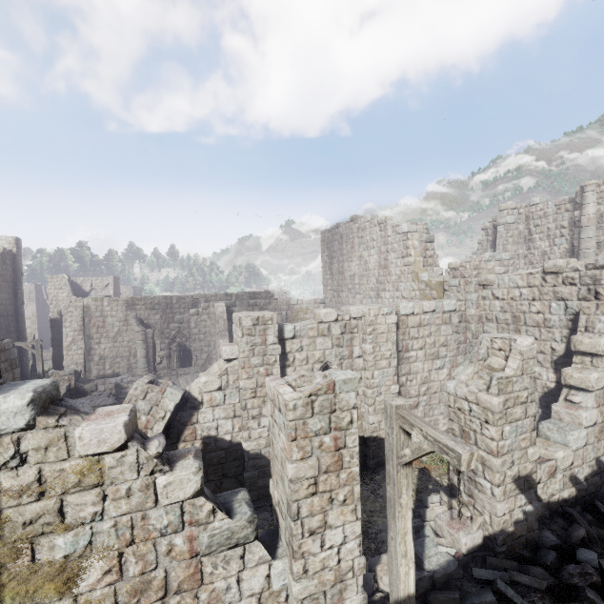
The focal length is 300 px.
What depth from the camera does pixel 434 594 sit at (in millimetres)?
6313

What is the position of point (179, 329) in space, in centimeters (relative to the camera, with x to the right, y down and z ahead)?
(-903, 203, 2245)

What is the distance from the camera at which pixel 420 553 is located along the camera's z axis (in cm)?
688

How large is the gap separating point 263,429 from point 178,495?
5.44 metres

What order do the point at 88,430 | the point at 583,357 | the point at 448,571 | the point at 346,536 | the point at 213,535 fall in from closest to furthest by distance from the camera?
1. the point at 88,430
2. the point at 213,535
3. the point at 346,536
4. the point at 448,571
5. the point at 583,357

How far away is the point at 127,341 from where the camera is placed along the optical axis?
80.4 ft

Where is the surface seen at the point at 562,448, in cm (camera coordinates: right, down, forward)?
(685, 386, 803)

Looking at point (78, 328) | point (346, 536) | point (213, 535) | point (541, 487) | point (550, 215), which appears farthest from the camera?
point (78, 328)

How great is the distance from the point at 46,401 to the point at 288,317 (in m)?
21.3

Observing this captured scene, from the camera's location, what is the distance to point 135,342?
21250mm

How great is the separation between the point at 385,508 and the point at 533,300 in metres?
8.79

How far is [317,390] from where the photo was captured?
5058 millimetres

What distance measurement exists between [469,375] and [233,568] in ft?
21.2

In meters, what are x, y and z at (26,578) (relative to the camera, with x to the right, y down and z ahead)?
(-3.55, 3.57, 3.93)

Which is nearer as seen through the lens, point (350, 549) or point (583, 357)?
point (350, 549)

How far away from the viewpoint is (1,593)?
12.6ft

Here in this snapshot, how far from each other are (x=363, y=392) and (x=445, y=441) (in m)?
8.24

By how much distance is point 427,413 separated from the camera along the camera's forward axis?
12.7m

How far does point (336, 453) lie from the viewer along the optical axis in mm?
5212

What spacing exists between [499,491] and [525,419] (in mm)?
1648

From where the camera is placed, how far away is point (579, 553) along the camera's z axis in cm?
667

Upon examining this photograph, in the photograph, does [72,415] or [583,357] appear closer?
[72,415]

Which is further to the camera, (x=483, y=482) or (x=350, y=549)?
(x=483, y=482)
